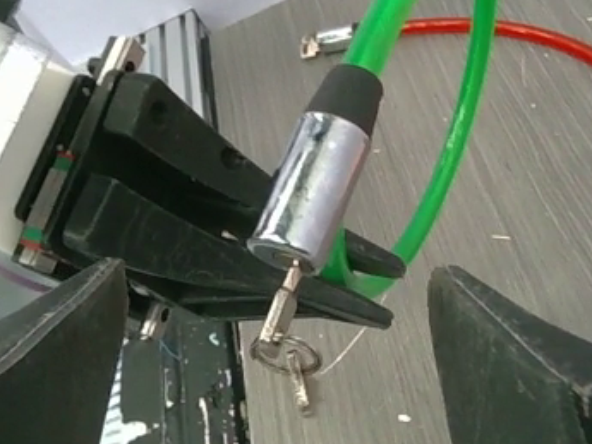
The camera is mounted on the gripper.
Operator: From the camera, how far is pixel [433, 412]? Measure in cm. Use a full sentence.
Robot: Relative to the camera, pixel [433, 412] sits at a depth of 46.1 centimetres.
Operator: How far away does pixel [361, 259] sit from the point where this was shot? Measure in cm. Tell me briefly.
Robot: The camera sees pixel [361, 259] at a depth of 24.7 centimetres.
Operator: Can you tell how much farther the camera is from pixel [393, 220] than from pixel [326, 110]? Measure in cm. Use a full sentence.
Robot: The offset in depth of pixel [393, 220] relative to pixel [326, 110] is 37.4 centimetres.
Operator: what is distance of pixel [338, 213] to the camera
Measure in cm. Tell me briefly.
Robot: The depth of pixel [338, 213] is 17.5 centimetres.
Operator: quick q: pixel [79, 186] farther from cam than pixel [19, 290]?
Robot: No.
